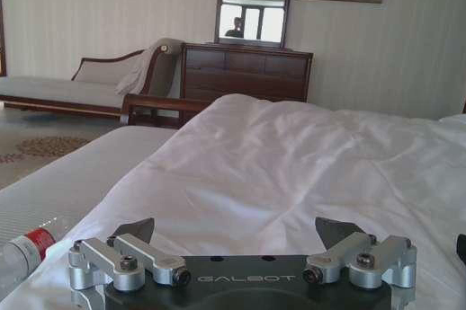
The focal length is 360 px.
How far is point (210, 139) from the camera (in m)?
0.823
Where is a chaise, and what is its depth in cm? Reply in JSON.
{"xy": [102, 81], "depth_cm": 366.1}
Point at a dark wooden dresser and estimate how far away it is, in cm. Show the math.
Position in the image: (272, 74)
Opposite edges: (182, 71), (309, 75)
Size in the image = √((309 − 182)² + (75 − 71)²) = 127 px
Physical size ≈ 112.5 cm
Depth = focal length × physical size / size in the image = 360 × 112.5 / 127 = 318.9 cm
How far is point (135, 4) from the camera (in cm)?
359.1
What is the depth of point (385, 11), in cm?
331.4
